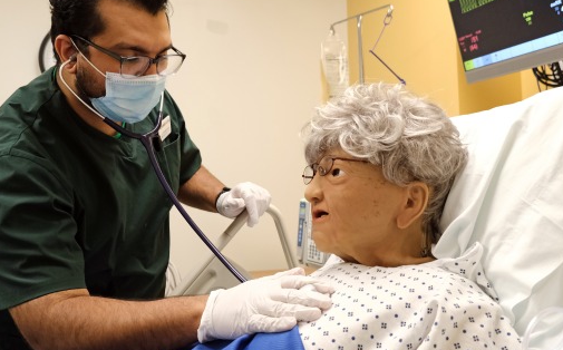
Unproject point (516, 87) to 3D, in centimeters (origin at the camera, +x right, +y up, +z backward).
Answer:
(103, 38, -253)

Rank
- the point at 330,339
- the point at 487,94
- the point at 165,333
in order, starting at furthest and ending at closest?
the point at 487,94 > the point at 165,333 > the point at 330,339

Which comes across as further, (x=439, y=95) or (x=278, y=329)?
(x=439, y=95)

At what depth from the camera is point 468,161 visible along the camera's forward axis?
1.25 m

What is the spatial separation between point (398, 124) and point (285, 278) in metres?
0.38

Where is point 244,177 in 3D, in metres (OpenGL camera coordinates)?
(-0.20, -0.01, -3.26)

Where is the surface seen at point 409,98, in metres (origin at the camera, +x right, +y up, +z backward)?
(0.28, 0.17, -1.25)

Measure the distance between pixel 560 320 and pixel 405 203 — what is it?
0.35 m

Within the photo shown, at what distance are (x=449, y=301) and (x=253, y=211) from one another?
0.86 m

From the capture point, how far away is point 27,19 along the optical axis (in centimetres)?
304

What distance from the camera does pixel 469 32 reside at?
222cm

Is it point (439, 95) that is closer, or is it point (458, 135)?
point (458, 135)

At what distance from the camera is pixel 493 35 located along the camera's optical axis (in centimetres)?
212

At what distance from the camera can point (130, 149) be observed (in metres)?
1.59

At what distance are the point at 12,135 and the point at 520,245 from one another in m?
1.09

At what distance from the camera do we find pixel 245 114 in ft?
10.8

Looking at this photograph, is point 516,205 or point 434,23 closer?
point 516,205

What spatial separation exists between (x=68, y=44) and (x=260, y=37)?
199 centimetres

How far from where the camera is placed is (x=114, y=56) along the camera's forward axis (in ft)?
4.62

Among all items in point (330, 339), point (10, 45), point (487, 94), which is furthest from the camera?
point (10, 45)

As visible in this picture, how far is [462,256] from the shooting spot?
1.13m

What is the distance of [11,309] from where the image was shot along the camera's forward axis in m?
1.16

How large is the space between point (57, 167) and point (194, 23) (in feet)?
6.86
